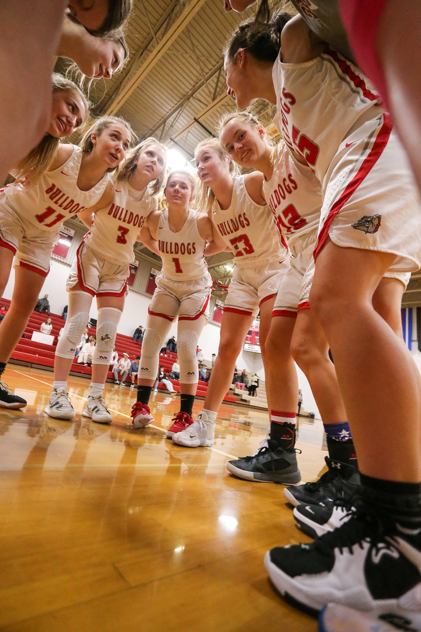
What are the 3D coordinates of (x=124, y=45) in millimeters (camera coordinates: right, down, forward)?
(-372, -1170, 1328)

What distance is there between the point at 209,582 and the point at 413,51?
67cm

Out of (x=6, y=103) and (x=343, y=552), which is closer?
(x=6, y=103)

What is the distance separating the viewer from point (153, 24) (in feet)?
19.0

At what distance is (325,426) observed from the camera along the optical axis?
0.94 m

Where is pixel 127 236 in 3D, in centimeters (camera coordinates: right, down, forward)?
(-56, -53, 205)

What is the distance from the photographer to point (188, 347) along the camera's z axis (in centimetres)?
199

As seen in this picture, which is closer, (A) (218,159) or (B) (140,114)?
(A) (218,159)

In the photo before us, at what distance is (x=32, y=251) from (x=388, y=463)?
1905mm

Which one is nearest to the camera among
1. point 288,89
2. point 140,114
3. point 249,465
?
point 288,89

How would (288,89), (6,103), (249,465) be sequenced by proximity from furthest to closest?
1. (249,465)
2. (288,89)
3. (6,103)

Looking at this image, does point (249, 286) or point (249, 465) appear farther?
point (249, 286)

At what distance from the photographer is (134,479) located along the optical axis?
34.0 inches

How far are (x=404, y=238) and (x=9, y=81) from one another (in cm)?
68

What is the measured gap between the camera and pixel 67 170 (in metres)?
1.70

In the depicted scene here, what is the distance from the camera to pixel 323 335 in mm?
1036

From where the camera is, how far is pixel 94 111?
801cm

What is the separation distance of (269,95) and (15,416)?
171 cm

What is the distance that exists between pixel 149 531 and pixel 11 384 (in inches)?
94.0

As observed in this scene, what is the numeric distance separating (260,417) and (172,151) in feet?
23.0

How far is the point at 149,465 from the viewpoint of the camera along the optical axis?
1.05m

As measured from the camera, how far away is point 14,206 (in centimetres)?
167

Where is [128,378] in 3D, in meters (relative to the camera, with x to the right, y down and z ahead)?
(-2.28, 1.74, 8.53)
